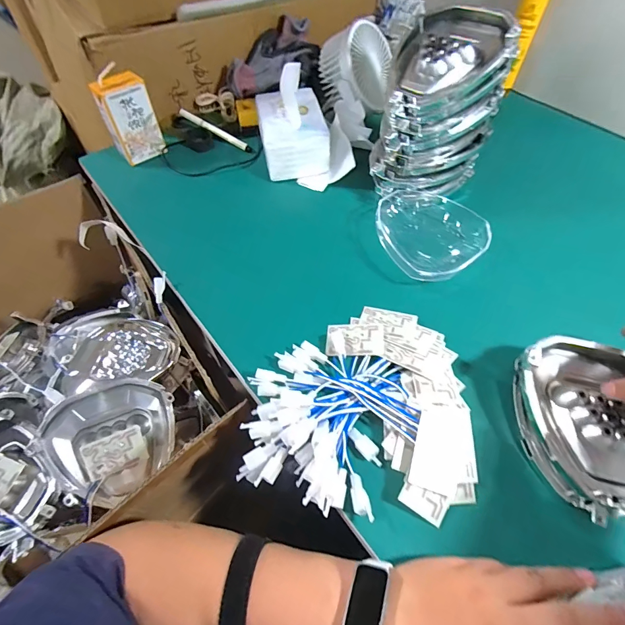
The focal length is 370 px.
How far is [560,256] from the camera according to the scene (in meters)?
0.59

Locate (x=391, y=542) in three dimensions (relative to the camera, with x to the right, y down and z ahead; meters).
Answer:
(0.063, 0.183, 0.293)

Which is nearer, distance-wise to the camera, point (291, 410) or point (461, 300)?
point (291, 410)

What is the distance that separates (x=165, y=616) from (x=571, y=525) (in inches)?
12.42

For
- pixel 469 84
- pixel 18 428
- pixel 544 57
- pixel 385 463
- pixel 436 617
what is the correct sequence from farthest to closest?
pixel 544 57, pixel 18 428, pixel 469 84, pixel 385 463, pixel 436 617

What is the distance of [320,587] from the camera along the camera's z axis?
25.3 centimetres

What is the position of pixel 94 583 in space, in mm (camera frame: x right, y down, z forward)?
(-153, 190, 257)

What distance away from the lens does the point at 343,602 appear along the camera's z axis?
244 millimetres

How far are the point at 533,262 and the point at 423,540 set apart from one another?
501 millimetres

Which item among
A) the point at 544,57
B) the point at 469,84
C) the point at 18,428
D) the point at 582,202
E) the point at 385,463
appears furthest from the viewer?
the point at 544,57

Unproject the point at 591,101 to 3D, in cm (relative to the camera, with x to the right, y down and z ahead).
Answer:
(51.9, -39.3, 68.1)

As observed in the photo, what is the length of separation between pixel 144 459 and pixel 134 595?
170 mm

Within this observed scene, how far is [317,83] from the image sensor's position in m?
0.61

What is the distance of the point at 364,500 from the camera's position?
0.29 meters

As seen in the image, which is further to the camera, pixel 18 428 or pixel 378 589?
pixel 18 428

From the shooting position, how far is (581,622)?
0.698 ft

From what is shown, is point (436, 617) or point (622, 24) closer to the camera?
point (436, 617)

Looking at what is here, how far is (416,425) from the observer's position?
322mm

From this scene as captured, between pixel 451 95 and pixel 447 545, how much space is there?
0.45m

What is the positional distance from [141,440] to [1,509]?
166 millimetres

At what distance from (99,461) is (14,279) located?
60.7 cm

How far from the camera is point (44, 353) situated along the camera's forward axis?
508 mm

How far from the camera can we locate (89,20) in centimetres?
60.0
